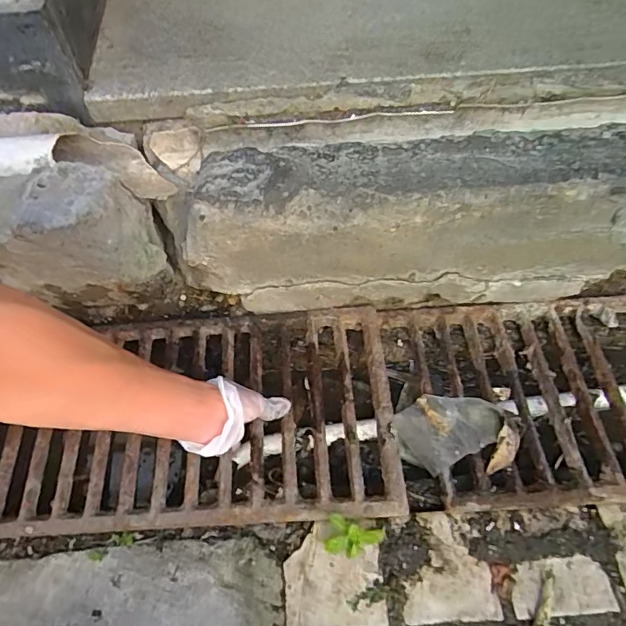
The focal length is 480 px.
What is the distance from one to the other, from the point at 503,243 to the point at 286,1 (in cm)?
42.2

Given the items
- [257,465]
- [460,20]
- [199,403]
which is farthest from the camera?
[460,20]

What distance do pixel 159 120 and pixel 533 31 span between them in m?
0.456

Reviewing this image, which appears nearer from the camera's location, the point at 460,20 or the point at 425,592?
the point at 425,592

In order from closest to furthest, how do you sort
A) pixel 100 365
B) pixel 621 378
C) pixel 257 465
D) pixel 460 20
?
pixel 100 365 → pixel 257 465 → pixel 460 20 → pixel 621 378

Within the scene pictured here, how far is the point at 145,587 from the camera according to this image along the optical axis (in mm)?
478

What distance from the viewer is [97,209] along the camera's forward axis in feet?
1.518

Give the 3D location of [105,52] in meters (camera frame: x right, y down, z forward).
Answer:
(-0.261, -0.327, 0.583)

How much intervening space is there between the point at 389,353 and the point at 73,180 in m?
0.416

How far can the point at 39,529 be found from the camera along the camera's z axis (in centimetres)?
50.2

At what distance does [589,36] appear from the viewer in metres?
0.545

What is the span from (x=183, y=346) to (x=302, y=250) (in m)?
0.225

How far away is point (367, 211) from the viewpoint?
1.505 ft

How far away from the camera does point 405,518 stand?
0.507m

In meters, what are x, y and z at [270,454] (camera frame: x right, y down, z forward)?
(-0.052, 0.170, 0.580)

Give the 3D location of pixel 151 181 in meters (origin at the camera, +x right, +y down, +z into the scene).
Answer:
(-0.197, -0.160, 0.571)

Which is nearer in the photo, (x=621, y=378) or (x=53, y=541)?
(x=53, y=541)

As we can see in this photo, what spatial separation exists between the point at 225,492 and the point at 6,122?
1.602 feet

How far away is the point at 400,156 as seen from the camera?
47.4 cm

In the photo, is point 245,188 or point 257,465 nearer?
point 245,188

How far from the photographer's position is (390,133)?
1.825ft

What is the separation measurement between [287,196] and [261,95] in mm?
159

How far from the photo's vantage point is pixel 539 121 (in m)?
0.557
